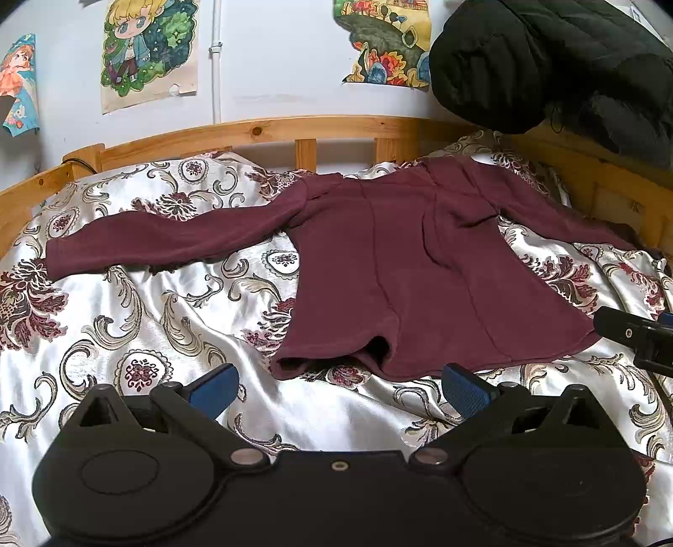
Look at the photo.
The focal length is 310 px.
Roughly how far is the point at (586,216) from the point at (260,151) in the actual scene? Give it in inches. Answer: 28.6in
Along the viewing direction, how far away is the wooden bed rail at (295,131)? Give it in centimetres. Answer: 62.8cm
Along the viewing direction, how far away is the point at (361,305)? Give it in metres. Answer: 0.349m
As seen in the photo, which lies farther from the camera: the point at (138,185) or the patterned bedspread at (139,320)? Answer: the point at (138,185)
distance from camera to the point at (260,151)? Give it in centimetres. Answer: 64.4cm
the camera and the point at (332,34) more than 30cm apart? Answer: yep
